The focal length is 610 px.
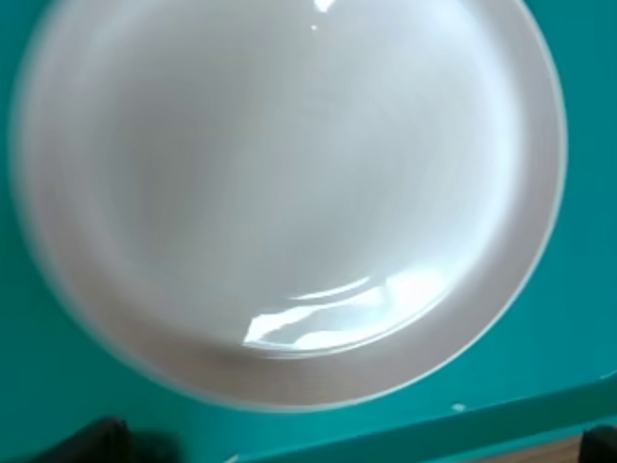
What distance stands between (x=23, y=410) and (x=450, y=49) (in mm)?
225

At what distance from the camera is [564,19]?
0.697 ft

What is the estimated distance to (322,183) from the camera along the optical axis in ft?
0.756

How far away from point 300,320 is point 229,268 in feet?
0.120

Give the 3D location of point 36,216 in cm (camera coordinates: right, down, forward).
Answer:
(-9.8, -0.5, 22.6)

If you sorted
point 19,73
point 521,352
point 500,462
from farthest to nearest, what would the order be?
point 500,462, point 521,352, point 19,73

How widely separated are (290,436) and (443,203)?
0.416ft

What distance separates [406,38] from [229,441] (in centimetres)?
18.8

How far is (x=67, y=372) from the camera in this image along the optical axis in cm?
25.6

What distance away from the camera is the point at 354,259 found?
0.243 m

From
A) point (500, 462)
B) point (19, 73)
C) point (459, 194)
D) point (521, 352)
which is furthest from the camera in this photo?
point (500, 462)

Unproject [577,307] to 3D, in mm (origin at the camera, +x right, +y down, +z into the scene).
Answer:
(119, 34, 258)

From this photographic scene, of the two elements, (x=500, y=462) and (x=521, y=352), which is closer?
(x=521, y=352)

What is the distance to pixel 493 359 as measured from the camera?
266 mm

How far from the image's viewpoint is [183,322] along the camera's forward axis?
0.247m

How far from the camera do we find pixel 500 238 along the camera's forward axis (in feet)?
0.792

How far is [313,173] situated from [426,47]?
62mm

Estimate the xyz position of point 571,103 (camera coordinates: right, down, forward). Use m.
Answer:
(0.101, -0.049, 0.224)

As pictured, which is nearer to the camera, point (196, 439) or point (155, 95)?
point (155, 95)

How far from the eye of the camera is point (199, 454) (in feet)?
0.907

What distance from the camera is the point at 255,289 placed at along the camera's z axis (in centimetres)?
24.5

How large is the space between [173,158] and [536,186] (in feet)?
0.454

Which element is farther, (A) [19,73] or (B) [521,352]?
(B) [521,352]
